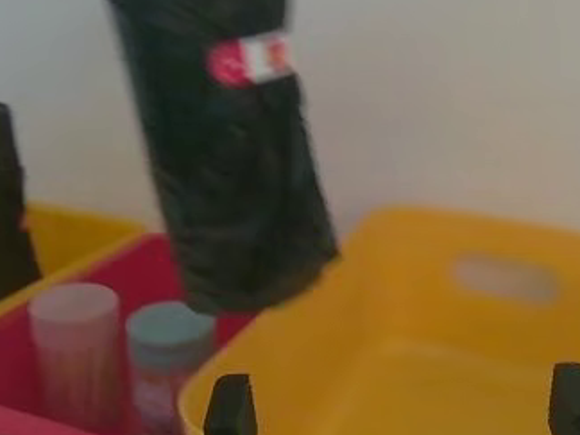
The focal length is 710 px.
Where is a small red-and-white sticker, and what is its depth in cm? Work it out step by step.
Pixel: (256, 59)
Edge pixels: (245, 39), (255, 85)
Size in the image = √((255 − 245)² + (85 − 39)²) = 47 px
Actual size ≈ 1.1 cm
Depth = focal length × actual size ÷ size in the image = 710 × 1.1 ÷ 47 = 16.6 cm
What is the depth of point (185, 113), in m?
0.179
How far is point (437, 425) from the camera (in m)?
0.467
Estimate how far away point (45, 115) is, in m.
0.623
